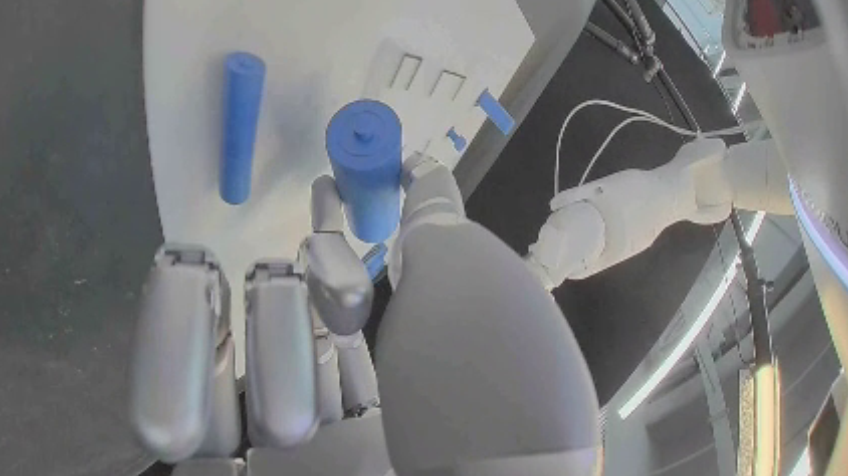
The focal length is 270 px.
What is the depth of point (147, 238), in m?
0.094
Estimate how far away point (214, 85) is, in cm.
7.8
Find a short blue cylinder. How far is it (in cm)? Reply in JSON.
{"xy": [244, 73], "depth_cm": 7.2}
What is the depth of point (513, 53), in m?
0.262
